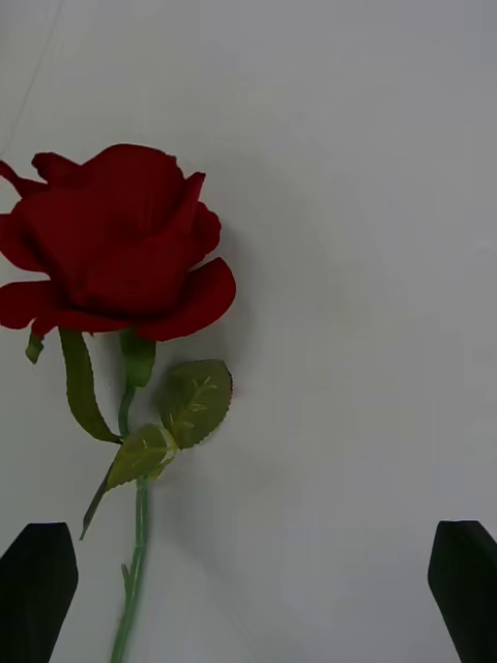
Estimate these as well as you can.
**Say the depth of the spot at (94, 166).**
0.138 m

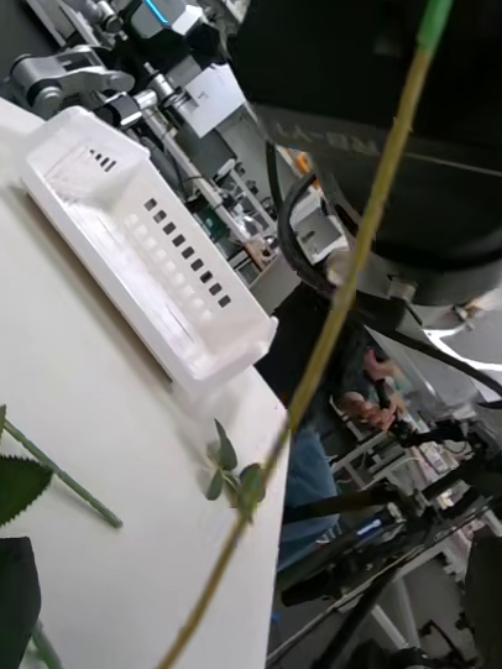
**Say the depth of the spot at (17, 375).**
0.366 m

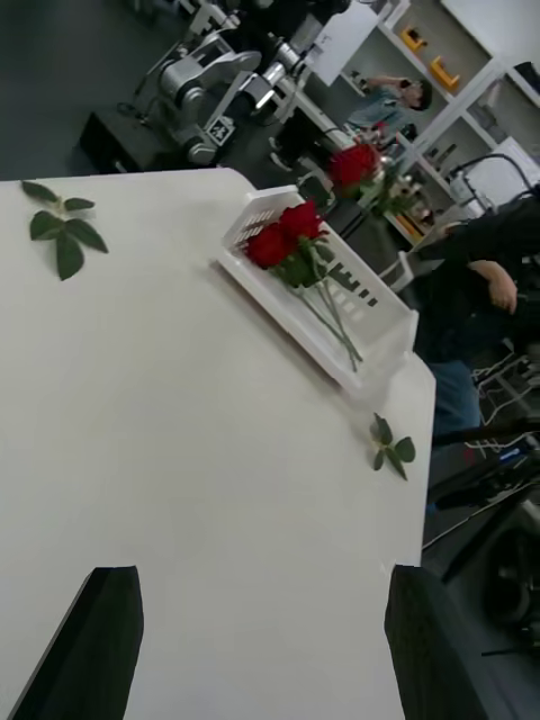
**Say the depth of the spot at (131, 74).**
3.211 m

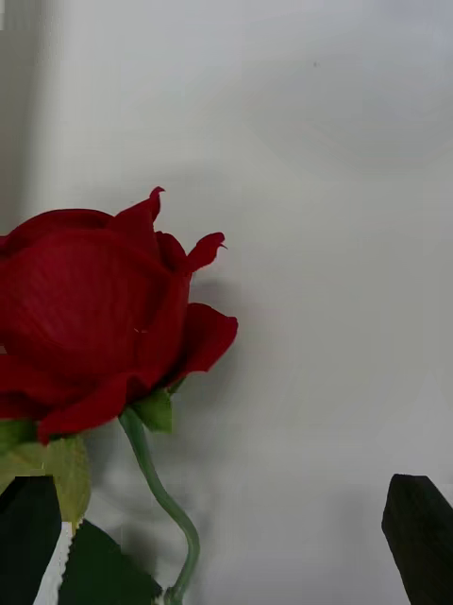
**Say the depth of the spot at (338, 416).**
0.160 m

